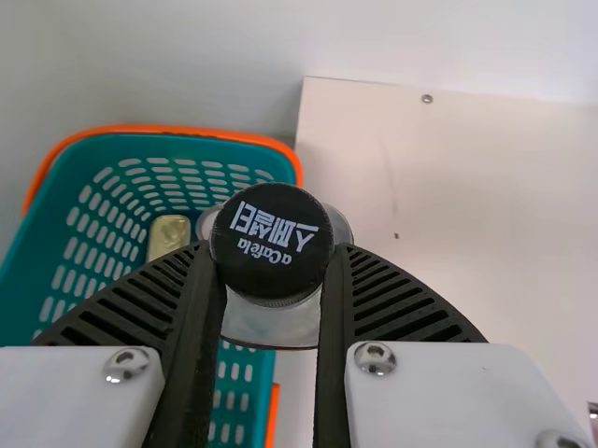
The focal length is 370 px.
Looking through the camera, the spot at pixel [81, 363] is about 6.7cm away.
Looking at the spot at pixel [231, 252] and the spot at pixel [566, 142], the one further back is the spot at pixel [566, 142].
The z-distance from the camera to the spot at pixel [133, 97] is 57.0cm.
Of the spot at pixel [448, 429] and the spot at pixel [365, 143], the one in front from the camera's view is the spot at pixel [448, 429].
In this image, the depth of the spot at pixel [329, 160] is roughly 45.4cm.
